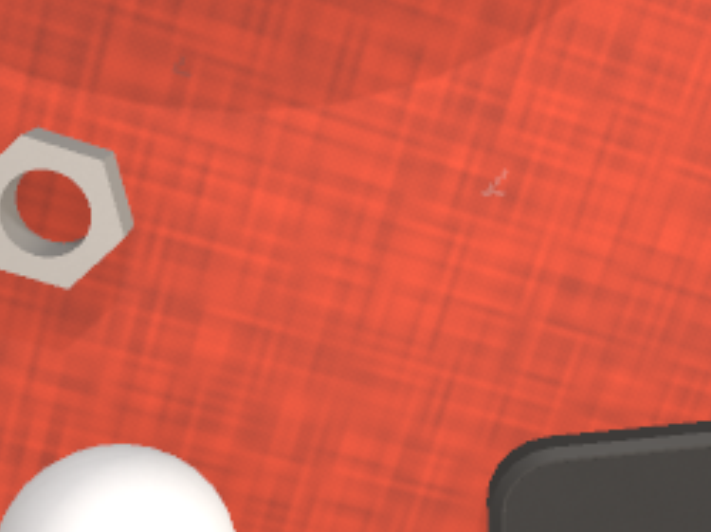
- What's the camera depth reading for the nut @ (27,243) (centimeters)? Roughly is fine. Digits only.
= 18
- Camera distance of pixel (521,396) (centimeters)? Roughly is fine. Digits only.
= 19
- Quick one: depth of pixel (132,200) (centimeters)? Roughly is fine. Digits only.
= 18
